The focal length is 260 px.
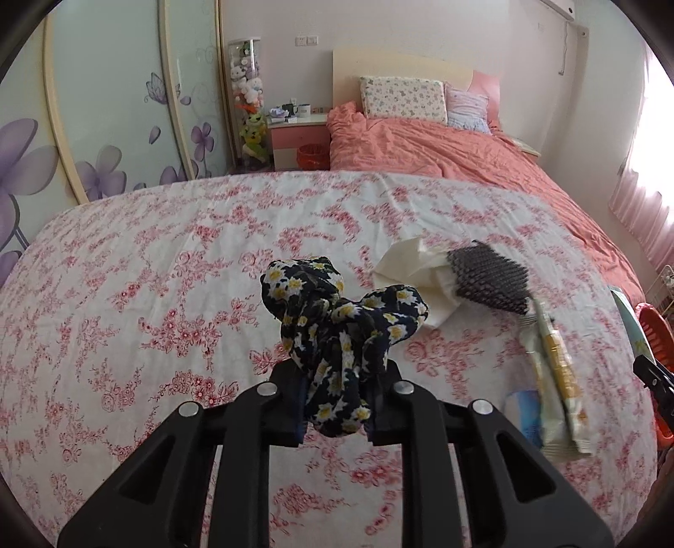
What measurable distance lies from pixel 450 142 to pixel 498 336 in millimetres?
1577

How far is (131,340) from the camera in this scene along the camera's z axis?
171 millimetres

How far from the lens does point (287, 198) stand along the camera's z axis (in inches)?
12.59

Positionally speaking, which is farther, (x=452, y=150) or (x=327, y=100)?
(x=327, y=100)

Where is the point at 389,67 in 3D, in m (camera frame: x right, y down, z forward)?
(0.420, -1.612, 1.510)

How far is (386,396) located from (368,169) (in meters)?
1.043

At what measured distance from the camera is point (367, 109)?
1.573m

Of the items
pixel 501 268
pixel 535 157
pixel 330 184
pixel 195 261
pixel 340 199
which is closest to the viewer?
pixel 501 268

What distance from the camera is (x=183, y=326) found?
0.617 ft

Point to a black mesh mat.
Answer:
(488, 278)

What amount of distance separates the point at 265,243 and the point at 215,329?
10.6 centimetres

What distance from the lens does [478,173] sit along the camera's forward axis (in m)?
1.068

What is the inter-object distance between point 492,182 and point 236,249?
121.0 centimetres

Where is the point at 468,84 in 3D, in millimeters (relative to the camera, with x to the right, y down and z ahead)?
(1135, -1622, 1550)

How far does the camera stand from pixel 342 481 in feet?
0.384

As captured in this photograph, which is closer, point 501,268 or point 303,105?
point 501,268

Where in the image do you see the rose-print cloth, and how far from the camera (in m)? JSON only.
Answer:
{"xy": [169, 274], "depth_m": 0.226}

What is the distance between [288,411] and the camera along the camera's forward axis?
7.1 cm

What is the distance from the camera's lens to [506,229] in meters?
0.290
